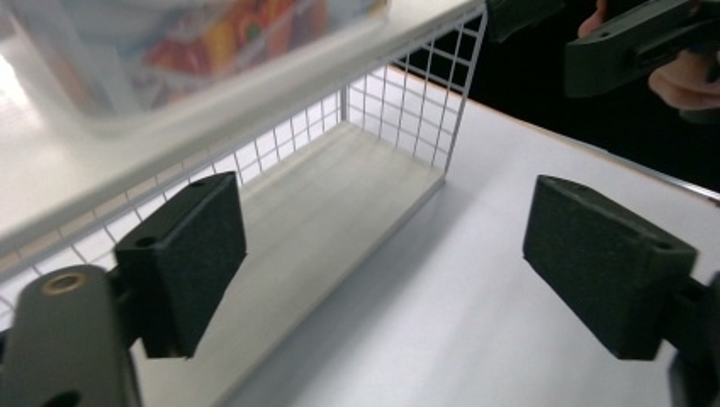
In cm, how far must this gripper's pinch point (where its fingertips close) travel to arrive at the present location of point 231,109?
9.0

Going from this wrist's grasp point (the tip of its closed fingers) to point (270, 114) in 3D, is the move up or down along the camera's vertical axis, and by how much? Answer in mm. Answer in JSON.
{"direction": "up", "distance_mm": 43}

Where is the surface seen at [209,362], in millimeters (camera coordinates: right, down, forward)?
(-109, 115, 266)

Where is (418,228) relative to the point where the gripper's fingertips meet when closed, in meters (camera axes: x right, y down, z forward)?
(0.050, 0.023, 0.267)

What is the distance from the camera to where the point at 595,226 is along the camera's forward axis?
80 mm

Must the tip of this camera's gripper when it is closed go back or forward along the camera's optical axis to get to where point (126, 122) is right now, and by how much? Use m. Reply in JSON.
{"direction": "forward", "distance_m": 0.026}

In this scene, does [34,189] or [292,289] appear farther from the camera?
[292,289]

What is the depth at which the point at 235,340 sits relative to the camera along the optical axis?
278 millimetres

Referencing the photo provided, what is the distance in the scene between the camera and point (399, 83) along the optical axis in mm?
565

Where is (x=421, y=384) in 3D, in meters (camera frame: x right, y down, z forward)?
(0.046, 0.135, 0.274)

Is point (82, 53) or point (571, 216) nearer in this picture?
point (571, 216)

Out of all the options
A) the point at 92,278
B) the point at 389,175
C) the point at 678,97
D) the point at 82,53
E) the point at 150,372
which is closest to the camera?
the point at 92,278

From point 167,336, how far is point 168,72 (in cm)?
10.6

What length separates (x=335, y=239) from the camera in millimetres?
347

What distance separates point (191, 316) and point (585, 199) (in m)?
0.092

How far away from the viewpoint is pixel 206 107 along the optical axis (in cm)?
15.6

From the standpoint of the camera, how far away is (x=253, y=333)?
282 millimetres

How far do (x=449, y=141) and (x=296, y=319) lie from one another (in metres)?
0.305

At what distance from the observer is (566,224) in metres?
0.089

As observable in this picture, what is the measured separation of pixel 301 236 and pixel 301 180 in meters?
0.078

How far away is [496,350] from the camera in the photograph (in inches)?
11.59

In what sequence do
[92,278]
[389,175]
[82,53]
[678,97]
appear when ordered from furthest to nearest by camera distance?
1. [389,175]
2. [678,97]
3. [82,53]
4. [92,278]

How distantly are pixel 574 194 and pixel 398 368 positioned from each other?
0.767ft

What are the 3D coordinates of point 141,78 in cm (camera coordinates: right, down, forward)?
(-8.0, -4.6, 13.3)

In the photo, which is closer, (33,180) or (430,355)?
(33,180)

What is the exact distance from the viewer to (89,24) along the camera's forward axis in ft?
0.374

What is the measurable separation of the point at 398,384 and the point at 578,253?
0.739 feet
